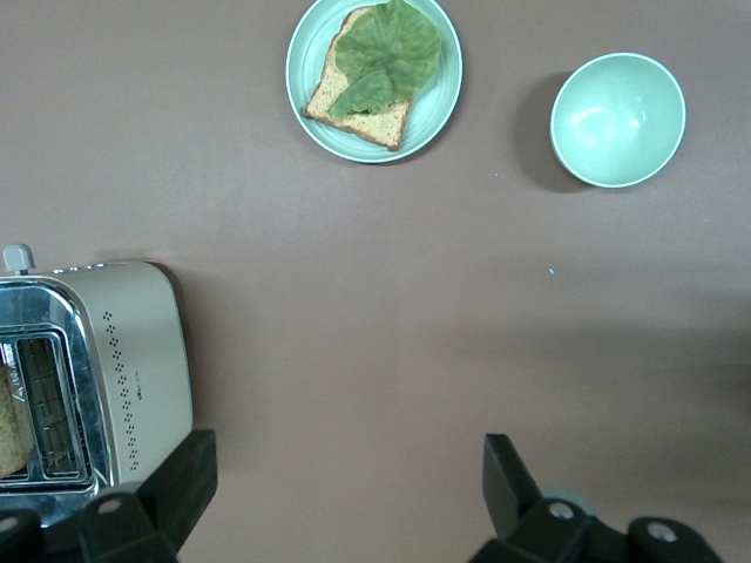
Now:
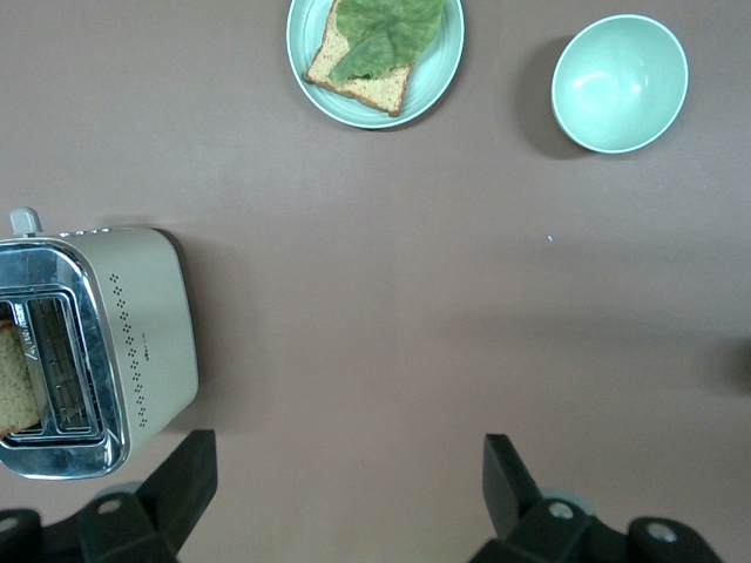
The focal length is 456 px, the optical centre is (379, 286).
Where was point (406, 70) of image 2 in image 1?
[405, 106]
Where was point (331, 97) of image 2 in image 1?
[330, 132]
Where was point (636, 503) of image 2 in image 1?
hidden
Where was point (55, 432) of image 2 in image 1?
[41, 477]
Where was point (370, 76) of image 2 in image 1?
[369, 112]
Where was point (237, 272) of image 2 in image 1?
[234, 306]
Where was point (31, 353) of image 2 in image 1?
[18, 395]
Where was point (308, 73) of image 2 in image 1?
[306, 108]
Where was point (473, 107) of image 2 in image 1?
[472, 141]
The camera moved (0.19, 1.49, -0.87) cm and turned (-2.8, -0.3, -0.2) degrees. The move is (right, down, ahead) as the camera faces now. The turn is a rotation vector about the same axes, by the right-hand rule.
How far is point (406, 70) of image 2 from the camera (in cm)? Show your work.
Match in image 1: (405, 106)
Lens distortion: small
With the camera's turn undone = (405, 106) rotated by (2.8, 0.3, 0.2) degrees = (409, 80)
Shift in y = 80 - 70 = 10 px
Pixels from centre = 80 - 286 = -206 px
Depth = (focal length * move down - pixels from centre * move ahead) / shift = (456 * 1.49 - (-206) * (-0.87)) / 10 = (679.44 - 179.22) / 10 = 500.22 / 10 = 50.0 cm
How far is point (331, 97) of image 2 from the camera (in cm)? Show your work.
Match in image 1: (330, 132)
Lens distortion: small
With the camera's turn undone = (330, 132) rotated by (2.8, 0.3, 0.2) degrees = (332, 107)
Shift in y = 107 - 97 = 10 px
Pixels from centre = 107 - 286 = -179 px
Depth = (focal length * move down - pixels from centre * move ahead) / shift = (456 * 1.49 - (-179) * (-0.87)) / 10 = (679.44 - 155.73) / 10 = 523.71 / 10 = 52.4 cm
